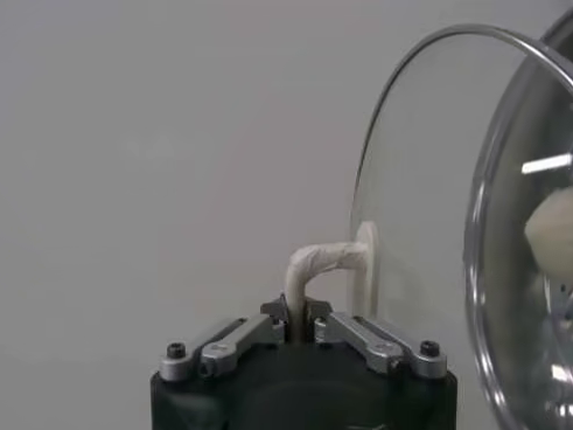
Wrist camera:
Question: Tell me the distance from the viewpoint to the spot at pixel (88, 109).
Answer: 51.8 cm from the camera.

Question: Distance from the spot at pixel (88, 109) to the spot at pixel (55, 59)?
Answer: About 8.7 cm apart.

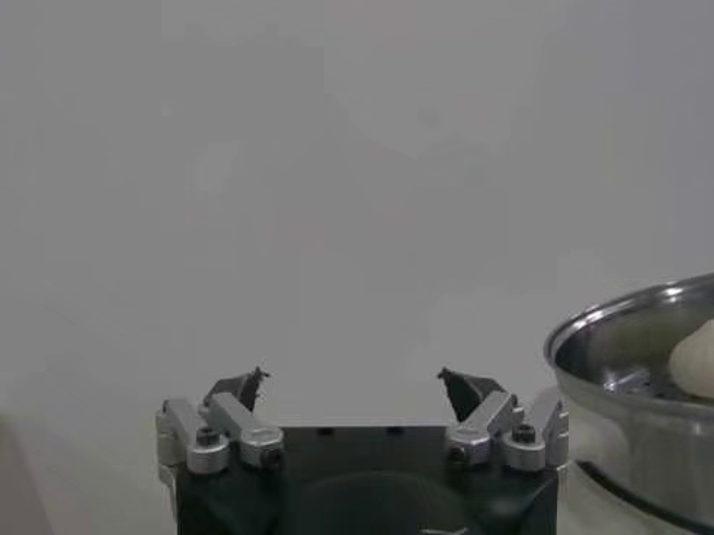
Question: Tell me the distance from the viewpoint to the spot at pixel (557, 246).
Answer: 61.3 cm from the camera.

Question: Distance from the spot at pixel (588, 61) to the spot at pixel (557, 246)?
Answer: About 22.0 cm apart.

